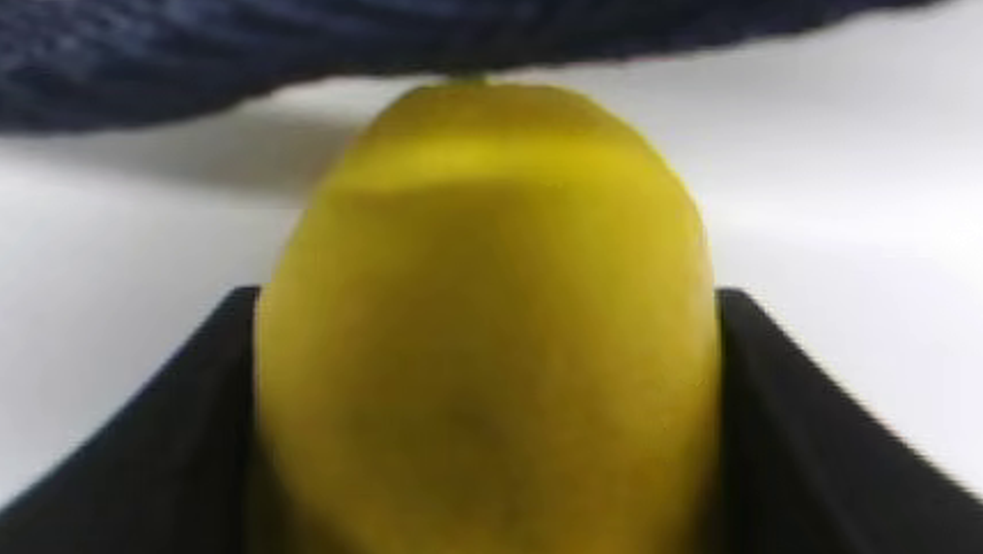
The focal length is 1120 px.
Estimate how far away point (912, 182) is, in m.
0.144
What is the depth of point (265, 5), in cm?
6.7
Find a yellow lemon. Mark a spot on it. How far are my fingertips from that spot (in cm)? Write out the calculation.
Where the fingertips would meet: pixel (486, 368), depth ≈ 12.1 cm
Yellow lemon: pixel (488, 350), depth ≈ 9.0 cm
Ahead = object depth - fingertip depth = 9.0 - 12.1 = -3.1 cm
Right of the fingertips ≈ 0.0 cm
Down from the fingertips ≈ -0.8 cm
Straight-line distance = √(ahead² + right² + down²) = √((-3.1)² + 0.0² + (-0.8)²) = 3.2 cm
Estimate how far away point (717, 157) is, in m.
0.137
